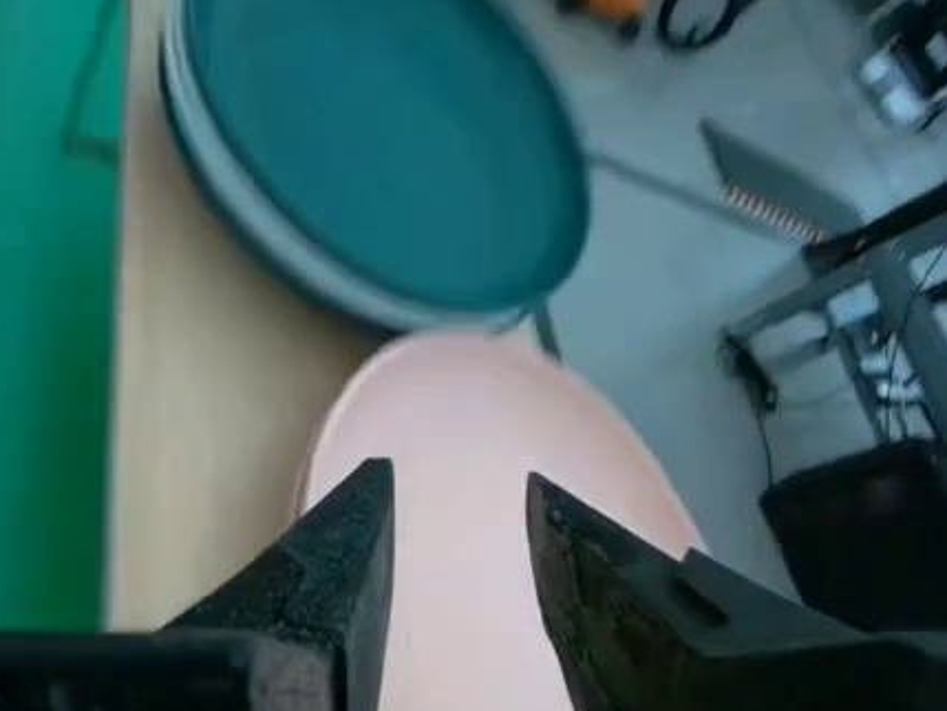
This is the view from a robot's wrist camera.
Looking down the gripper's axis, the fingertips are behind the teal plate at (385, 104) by 210 millimeters.
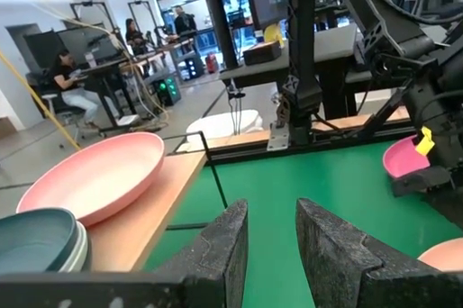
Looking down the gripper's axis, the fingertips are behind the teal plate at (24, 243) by 138 millimeters.
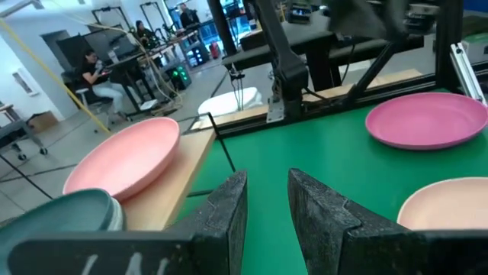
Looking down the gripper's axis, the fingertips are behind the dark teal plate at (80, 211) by 142 millimeters.
